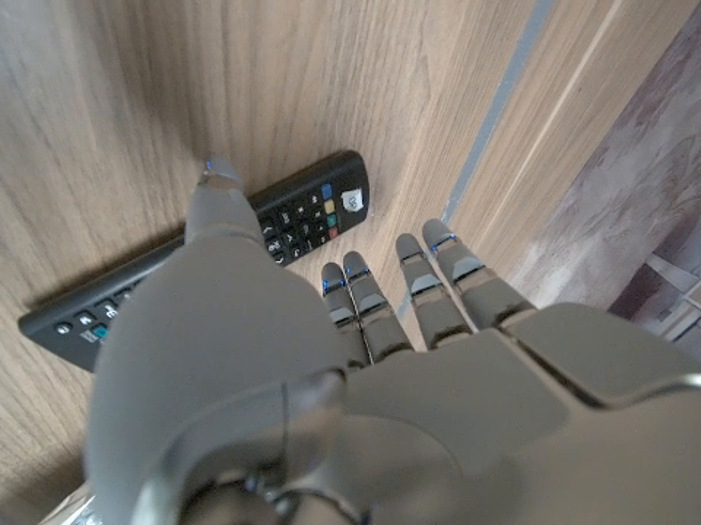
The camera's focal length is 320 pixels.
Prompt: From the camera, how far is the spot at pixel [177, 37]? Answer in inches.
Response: 4.4

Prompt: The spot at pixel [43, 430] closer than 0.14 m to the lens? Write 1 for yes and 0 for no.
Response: 0

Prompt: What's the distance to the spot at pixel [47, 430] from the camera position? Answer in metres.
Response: 0.184

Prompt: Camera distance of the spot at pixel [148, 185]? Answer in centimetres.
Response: 13.6

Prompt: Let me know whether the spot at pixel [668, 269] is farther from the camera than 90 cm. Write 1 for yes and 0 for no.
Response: 0

